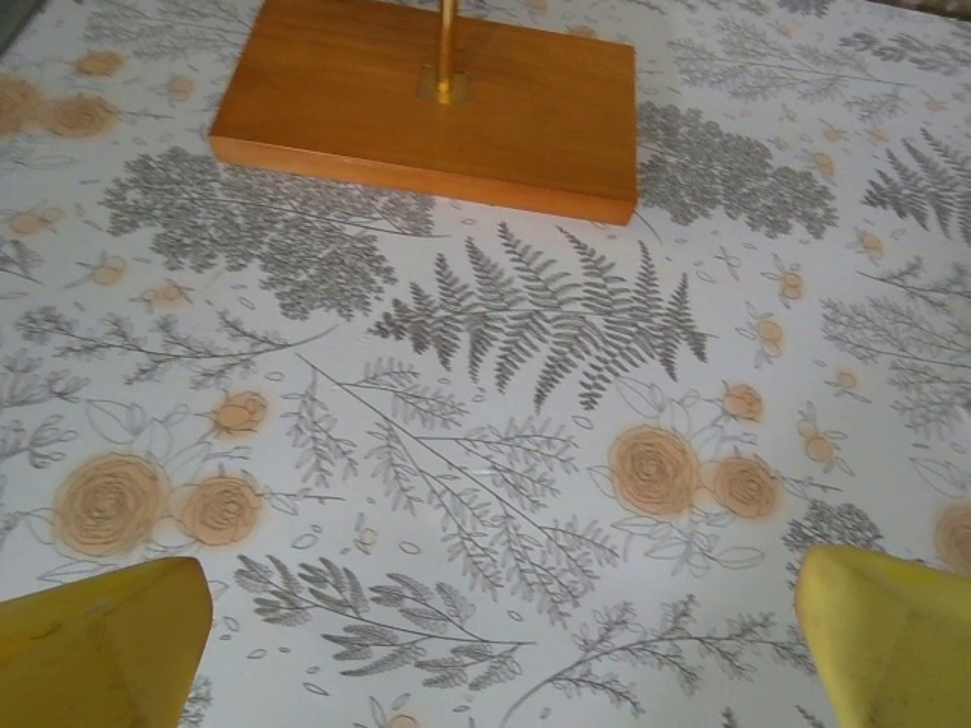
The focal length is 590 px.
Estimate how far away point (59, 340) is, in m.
0.247
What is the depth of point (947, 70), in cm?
40.1
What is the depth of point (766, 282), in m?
0.304
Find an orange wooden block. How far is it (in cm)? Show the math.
Pixel: (322, 102)
Edges: (235, 71), (635, 134)
Size in pixels = √((635 − 235)² + (134 − 71)²) = 405 px
Actual size ≈ 21.0 cm
Depth = focal length × actual size / size in pixels = 590 × 21.0 / 405 = 30.6 cm
